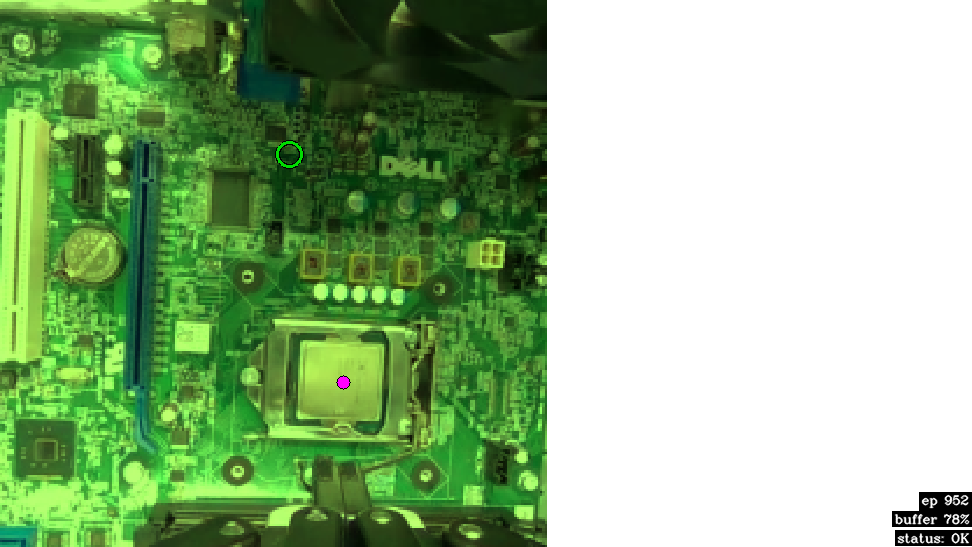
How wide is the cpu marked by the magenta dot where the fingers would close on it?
0.032 m

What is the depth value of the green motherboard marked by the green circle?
0.197 m

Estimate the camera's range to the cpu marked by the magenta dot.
0.197 m

